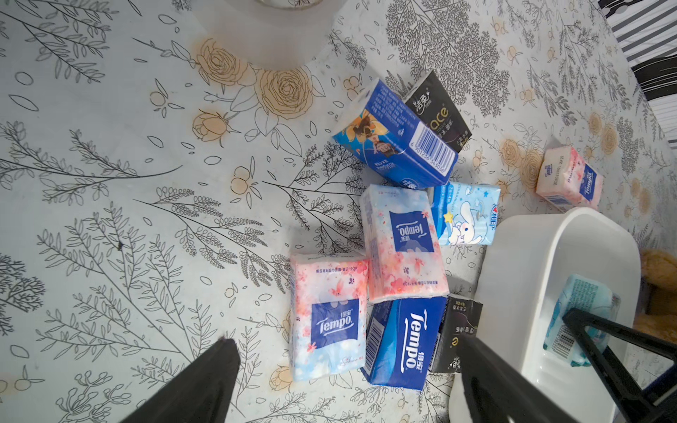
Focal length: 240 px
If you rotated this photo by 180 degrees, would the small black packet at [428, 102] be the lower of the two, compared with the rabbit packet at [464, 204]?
Yes.

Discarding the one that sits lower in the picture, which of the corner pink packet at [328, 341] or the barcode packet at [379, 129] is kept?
The barcode packet.

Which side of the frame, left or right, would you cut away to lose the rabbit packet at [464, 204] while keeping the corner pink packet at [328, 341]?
Right.

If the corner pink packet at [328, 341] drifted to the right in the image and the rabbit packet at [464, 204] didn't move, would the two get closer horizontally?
Yes.

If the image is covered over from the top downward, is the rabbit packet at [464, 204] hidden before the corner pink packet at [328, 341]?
Yes.

